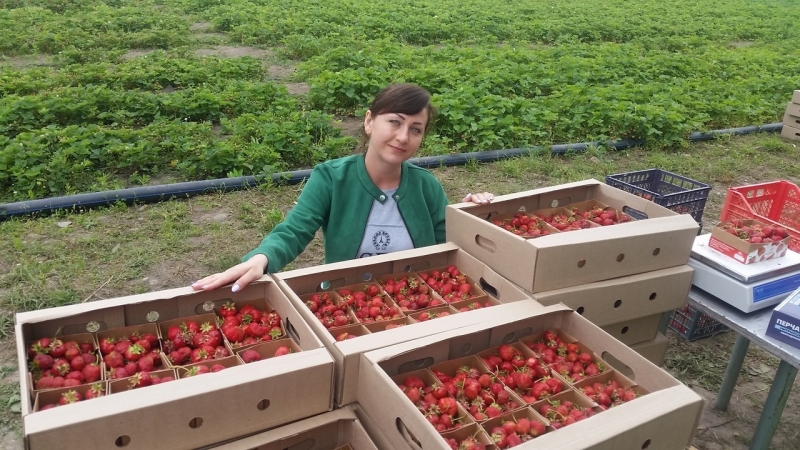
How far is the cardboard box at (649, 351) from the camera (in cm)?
294.9
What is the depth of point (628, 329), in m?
2.83
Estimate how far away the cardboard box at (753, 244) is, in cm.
286.7
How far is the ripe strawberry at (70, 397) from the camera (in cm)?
177.6
